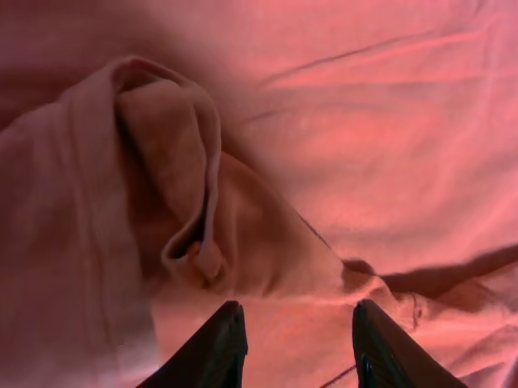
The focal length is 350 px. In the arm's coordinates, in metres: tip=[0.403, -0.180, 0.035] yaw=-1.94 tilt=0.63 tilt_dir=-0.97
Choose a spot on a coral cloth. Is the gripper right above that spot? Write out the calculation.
Coral cloth: pixel (122, 227)
Where the gripper would land: (261, 292)
Error right in the image ≈ -0.045 m
Error up in the image ≈ 0.024 m
Image right, in the arm's axes = (cos(yaw), sin(yaw)) = (cos(-1.94), sin(-1.94)) = (-0.361, -0.933)
Image up, in the arm's axes = (-sin(yaw), cos(yaw)) = (0.933, -0.361)
Move = error right × image right + error up × image up = -0.045 × (-0.361, -0.933) + 0.024 × (0.933, -0.361) = (0.039, 0.033) m
New position = tip + move = (0.403, -0.180) + (0.039, 0.033) = (0.442, -0.147) m
Length of the move = √(0.039² + 0.033²) = 0.051 m
Lined up (within 0.02 m)? 0.051 ≥ 0.02, so no
